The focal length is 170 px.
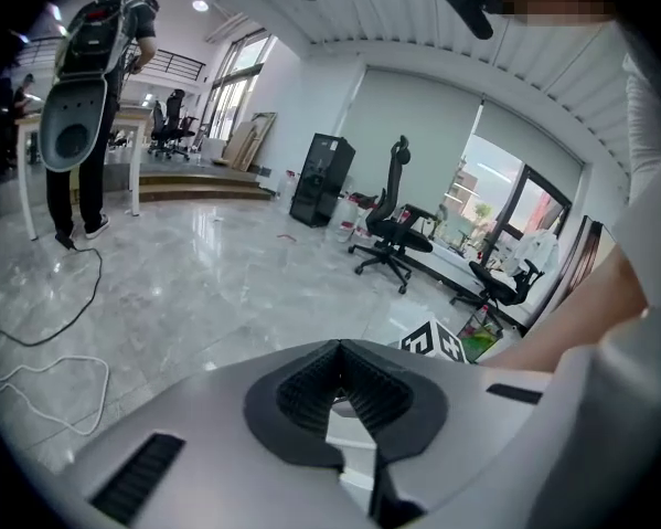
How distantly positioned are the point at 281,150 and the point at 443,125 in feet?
8.30

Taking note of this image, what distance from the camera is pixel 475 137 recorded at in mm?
1398

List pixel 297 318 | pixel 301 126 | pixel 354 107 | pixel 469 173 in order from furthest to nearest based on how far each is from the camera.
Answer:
pixel 301 126 → pixel 354 107 → pixel 469 173 → pixel 297 318

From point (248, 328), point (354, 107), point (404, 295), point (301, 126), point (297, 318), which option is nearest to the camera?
point (248, 328)

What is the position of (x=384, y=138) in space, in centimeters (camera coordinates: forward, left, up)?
(191.3, -74.1, 175.6)

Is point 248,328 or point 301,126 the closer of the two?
point 248,328

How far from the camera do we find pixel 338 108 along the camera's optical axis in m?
1.91

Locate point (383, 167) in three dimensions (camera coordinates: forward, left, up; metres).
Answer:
(2.050, -0.730, 1.355)

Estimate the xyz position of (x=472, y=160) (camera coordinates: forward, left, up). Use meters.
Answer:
(1.539, -1.858, 1.359)

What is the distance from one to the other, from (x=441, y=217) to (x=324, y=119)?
2.25 m

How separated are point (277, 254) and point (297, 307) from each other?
52.2 cm

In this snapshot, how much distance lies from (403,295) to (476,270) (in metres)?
0.85

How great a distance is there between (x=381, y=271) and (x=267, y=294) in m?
1.13

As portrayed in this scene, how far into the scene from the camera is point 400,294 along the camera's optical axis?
1301 millimetres

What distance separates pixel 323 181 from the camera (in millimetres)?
1741

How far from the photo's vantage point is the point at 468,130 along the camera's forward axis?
1.39m

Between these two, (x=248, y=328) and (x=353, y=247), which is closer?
(x=248, y=328)

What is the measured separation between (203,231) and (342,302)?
113.8 cm

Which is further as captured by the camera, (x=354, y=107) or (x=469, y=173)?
(x=354, y=107)

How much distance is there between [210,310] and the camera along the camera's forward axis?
60.3 centimetres

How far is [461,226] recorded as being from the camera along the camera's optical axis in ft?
6.17

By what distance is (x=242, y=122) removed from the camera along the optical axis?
2.58 metres

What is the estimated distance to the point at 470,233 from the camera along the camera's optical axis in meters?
1.84
